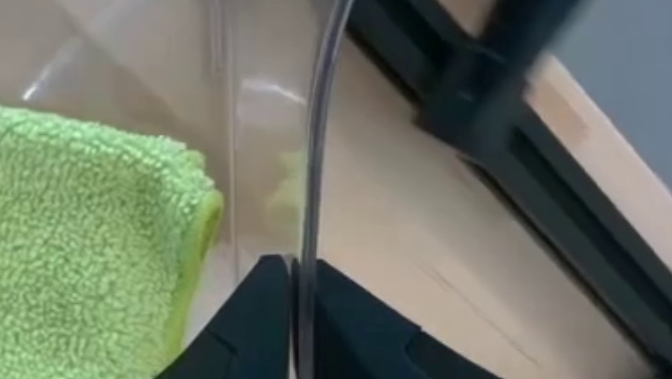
If I'm looking through this camera, how far away is the spot at column 96, row 248? A rough figure will do. -> 14 cm
Can you estimate how far the spot at column 578, row 184 is from the spot at column 77, row 148? A rough figure will do. -> 14 cm
Which is nearer to us in this shot, the spot at column 121, row 351 or the spot at column 308, row 148? -> the spot at column 121, row 351
Work out whether the spot at column 502, row 303 or the spot at column 41, row 4 is the more distant one. -> the spot at column 502, row 303
What's the depth of the spot at column 578, row 184 in this frame? A rough figure will do. -> 18 cm
distance camera the spot at column 77, row 148
A rough figure will do. -> 13 cm
Please determine how far apart the spot at column 308, row 148 and the spot at column 121, row 351 are. A rough figure will do. -> 8 cm
